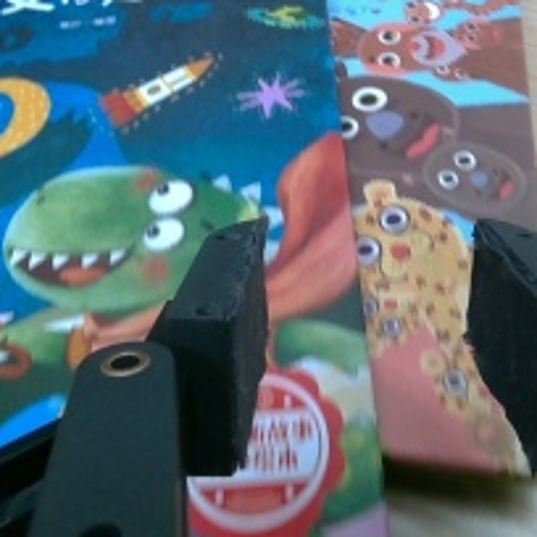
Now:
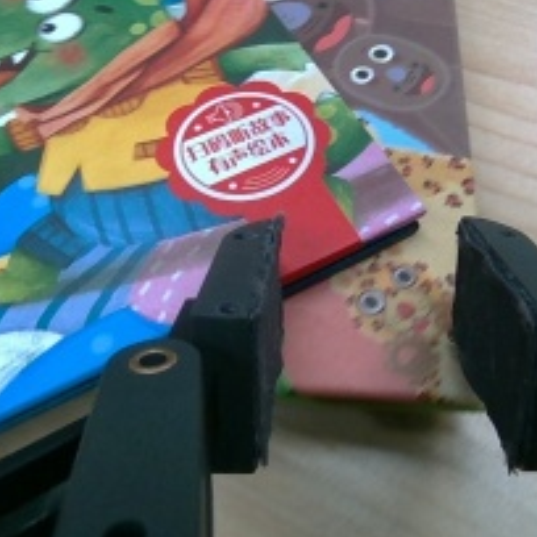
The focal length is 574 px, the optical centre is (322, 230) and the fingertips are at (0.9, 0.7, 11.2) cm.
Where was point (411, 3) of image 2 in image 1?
[492, 116]
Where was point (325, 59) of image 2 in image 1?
[414, 164]
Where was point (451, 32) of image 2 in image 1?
[528, 138]
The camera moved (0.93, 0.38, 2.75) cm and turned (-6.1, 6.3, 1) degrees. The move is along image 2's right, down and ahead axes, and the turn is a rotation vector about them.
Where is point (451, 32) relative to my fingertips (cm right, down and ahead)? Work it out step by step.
Match in image 1: (528, 138)
Lens distortion: small
With the camera's turn undone = (528, 138) rotated by (6.1, -6.3, -1) degrees = (461, 75)
Shift in y = 75 - 32 = 43 px
Pixels from centre = 75 - 230 = -155 px
Depth = (focal length * move down - pixels from centre * move ahead) / shift = (574 * 0.38 - (-155) * 2.75) / 43 = (218.12 - (-426.25)) / 43 = 644.37 / 43 = 15.0 cm
Right of the camera = (x - centre x) * depth / focal length = (451 - 322) * 15.0 / 574 = 3.4 cm
Down from the camera = (y - centre y) * depth / focal length = (32 - 230) * 15.0 / 574 = -5.2 cm
From the fingertips = (right, down, depth) - fingertips = (3.4, -5.2, 15.0) - (0.9, 0.7, 11.2) = (2.5, -5.9, 3.8) cm
Between the fingers? no
